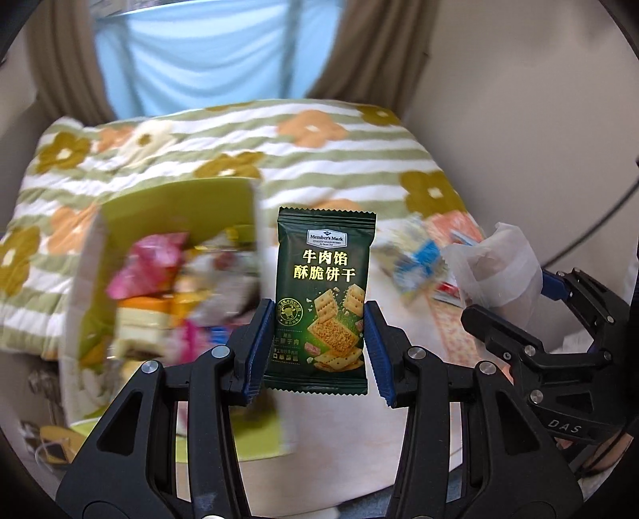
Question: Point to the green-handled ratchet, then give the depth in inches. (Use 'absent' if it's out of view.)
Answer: absent

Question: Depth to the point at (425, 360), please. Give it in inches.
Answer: About 2.7 inches.

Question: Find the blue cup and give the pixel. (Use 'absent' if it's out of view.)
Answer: absent

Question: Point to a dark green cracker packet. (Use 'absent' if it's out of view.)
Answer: (323, 295)

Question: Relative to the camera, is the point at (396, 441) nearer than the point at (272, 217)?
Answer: Yes.

